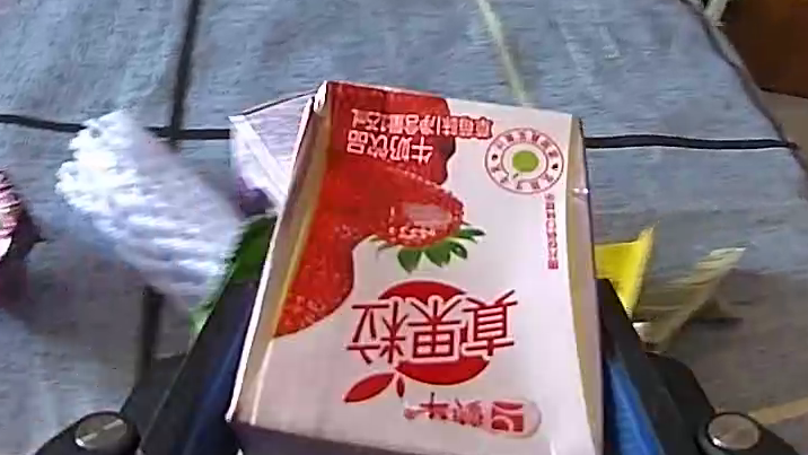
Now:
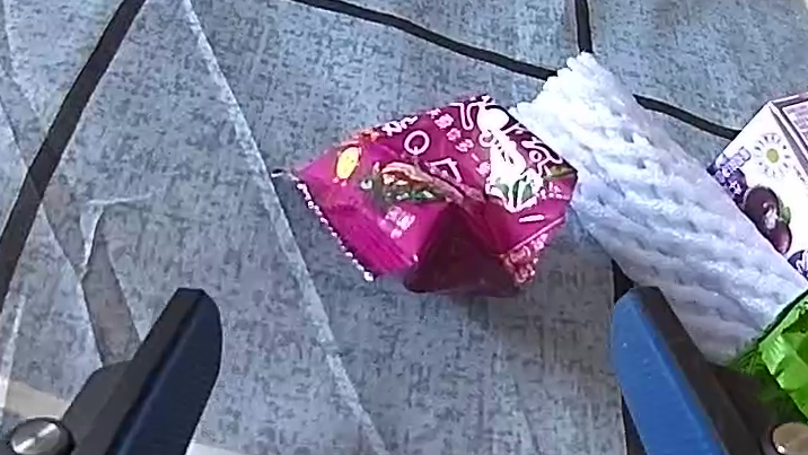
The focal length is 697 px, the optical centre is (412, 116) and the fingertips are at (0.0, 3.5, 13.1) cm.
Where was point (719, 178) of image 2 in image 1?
[229, 188]
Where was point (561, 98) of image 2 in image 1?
[87, 152]
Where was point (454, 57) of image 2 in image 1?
[53, 135]
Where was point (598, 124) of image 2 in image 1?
[108, 166]
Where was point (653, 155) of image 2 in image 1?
[144, 181]
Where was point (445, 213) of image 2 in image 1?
out of view
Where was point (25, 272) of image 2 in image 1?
out of view
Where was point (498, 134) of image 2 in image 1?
out of view
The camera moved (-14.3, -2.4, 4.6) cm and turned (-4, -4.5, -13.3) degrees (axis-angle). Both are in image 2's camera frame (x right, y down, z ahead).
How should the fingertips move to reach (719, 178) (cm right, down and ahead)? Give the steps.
Same point in image 1: (229, 188)
Lens distortion: significant, but it mostly cancels in the depth
Without the rotation = (229, 188) rotated by (4, 4.5, 13.3) degrees = (281, 102)
Disparity in x = 281 - 719 = -438 px
Pixels from centre = 281 - 412 = -131 px
Depth = (focal length · move right - pixels from centre · move ahead) / disparity = (697 · (-14.3) - (-131) · 4.6) / (-438) = (-9967.1 - (-602.6)) / (-438) = -9364.5 / (-438) = 21.4 cm
Right of the camera ≈ 10.1 cm
Down from the camera ≈ 2.0 cm
From the fingertips = (right, down, depth) - fingertips = (10.1, 2.0, 21.4) - (0.0, 3.5, 13.1) = (10.1, -1.5, 8.3) cm
Would the fingertips close on that exact spot? no
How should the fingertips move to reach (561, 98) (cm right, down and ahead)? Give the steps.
Same point in image 1: (87, 152)
Lens distortion: too large to triangulate
Depth by eye ≈ 19.9 cm
Right of the camera = (x - centre x) · depth / focal length = (561 - 412) · 19.9 / 697 = 4.3 cm
Down from the camera = (y - centre y) · depth / focal length = (98 - 116) · 19.9 / 697 = -0.5 cm
From the fingertips = (right, down, depth) - fingertips = (4.3, -0.5, 19.9) - (0.0, 3.5, 13.1) = (4.3, -4.0, 6.8) cm
Would the fingertips close on that exact spot? no
